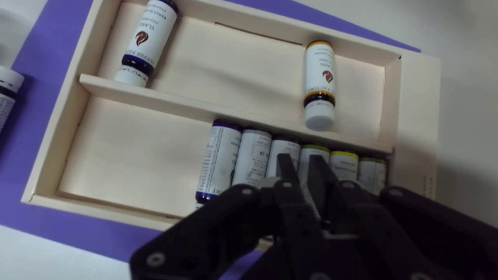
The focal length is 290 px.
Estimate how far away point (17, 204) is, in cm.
20.5
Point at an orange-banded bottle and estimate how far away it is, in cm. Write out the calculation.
Location: (320, 74)
Endpoints: (305, 85), (334, 85)
Span in the image = 334 − 305 = 29 px
Physical span ≈ 2.2 cm
Depth = focal length × physical span ÷ span in the image = 290 × 2.2 ÷ 29 = 22.0 cm
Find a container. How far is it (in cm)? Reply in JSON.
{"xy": [151, 34], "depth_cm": 21.7}
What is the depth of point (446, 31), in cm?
29.1
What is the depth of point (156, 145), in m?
0.224
